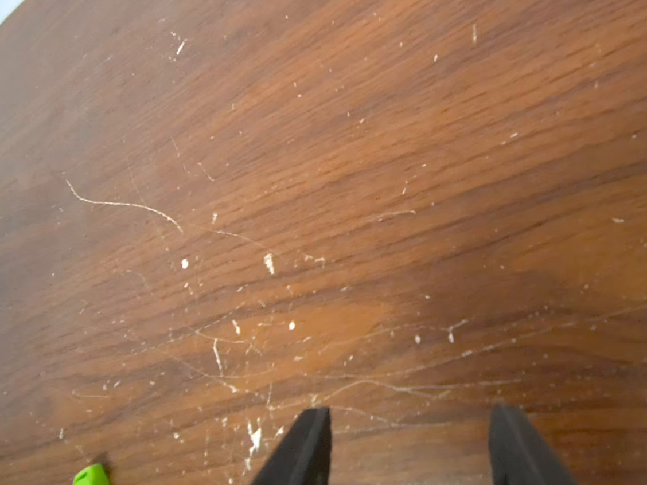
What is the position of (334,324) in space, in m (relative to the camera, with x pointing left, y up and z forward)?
(-0.006, -0.030, 0.160)

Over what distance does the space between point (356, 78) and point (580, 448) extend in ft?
0.513

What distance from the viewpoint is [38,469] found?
0.874ft

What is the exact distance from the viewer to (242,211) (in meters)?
0.204

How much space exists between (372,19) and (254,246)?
0.116 m

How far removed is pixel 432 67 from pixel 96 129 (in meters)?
0.266

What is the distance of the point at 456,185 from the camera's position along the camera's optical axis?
0.137 meters

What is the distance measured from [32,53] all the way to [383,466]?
484 mm

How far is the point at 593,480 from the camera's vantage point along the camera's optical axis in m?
0.100

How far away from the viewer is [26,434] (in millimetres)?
282

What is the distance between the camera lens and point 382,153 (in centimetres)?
16.0

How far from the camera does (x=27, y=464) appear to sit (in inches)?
10.77

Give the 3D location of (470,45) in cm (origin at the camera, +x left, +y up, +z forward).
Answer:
(-6.0, 7.4, 14.3)

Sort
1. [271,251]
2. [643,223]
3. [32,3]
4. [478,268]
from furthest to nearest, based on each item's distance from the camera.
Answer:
[32,3] > [271,251] > [478,268] > [643,223]

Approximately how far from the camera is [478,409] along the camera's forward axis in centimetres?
12.2

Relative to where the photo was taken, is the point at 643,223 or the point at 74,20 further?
the point at 74,20

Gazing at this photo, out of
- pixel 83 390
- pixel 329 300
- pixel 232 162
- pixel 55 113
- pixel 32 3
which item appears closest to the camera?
pixel 329 300

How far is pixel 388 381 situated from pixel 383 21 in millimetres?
147

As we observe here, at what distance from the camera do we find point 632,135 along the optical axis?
104 millimetres

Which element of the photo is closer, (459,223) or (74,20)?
(459,223)

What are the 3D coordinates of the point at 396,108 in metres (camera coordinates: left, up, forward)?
(-0.032, 0.054, 0.159)

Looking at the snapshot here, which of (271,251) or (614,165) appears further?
(271,251)

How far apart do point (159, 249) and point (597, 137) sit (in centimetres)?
22.3
